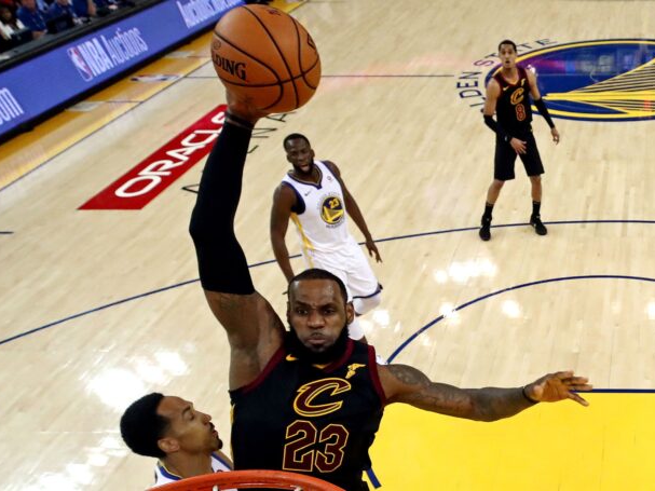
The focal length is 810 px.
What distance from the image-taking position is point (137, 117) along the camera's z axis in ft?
40.3

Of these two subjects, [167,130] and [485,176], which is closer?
[485,176]

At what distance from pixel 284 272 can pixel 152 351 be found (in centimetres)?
156

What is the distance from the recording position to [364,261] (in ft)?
18.9

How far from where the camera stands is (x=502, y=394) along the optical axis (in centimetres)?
274

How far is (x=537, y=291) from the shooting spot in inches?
261

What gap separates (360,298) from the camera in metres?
5.77

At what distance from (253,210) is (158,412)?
571 cm

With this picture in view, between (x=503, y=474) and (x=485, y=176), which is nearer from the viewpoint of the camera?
(x=503, y=474)

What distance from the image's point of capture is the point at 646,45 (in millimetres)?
12951

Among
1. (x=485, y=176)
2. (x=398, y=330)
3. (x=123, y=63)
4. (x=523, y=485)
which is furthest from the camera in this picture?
(x=123, y=63)

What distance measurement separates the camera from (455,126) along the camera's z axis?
1048 cm

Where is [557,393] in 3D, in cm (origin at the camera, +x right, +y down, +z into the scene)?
(73, 47, 256)

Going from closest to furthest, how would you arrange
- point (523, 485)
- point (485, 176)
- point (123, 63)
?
point (523, 485) < point (485, 176) < point (123, 63)

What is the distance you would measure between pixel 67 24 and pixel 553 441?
36.0 ft

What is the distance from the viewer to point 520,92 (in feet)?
23.7

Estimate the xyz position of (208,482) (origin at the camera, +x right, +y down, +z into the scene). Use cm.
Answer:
(-36, 73, 249)

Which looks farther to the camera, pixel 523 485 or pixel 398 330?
pixel 398 330

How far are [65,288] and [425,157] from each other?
4.41 meters

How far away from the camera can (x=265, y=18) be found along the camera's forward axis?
2924 mm

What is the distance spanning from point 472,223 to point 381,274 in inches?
50.0

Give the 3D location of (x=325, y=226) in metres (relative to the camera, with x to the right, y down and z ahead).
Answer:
(-0.01, -0.13, 5.62)

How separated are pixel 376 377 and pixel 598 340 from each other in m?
3.77
